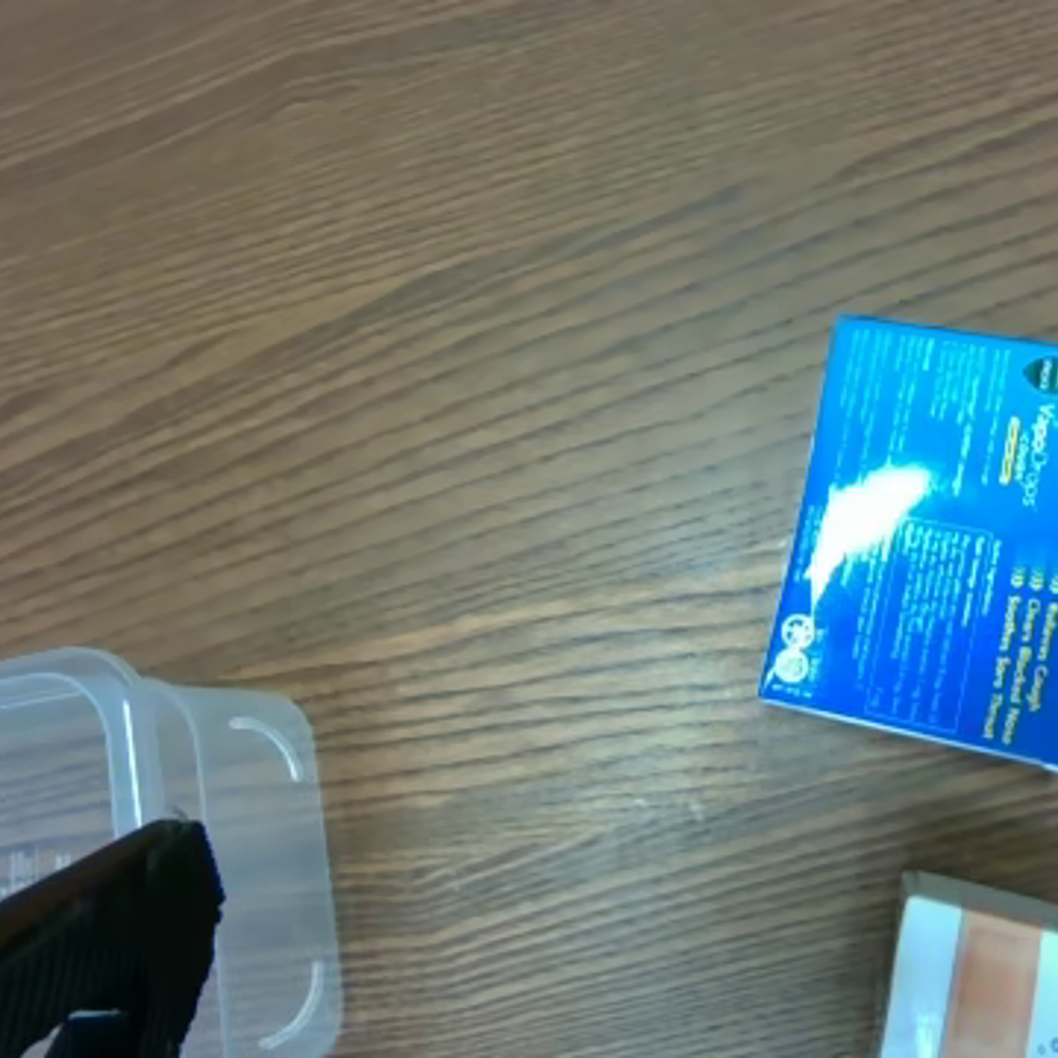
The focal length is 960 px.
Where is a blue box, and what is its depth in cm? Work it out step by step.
Pixel: (953, 551)
Opposite edges: (914, 737), (979, 337)
Size in the image = sqrt((979 - 914)**2 + (737 - 337)**2) = 405 px
Physical size ~ 11.3 cm
Depth = focal length * physical size / size in the image = 960 * 11.3 / 405 = 26.8 cm
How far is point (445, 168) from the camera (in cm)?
33.7
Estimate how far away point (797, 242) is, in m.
0.31
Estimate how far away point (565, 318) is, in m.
0.32
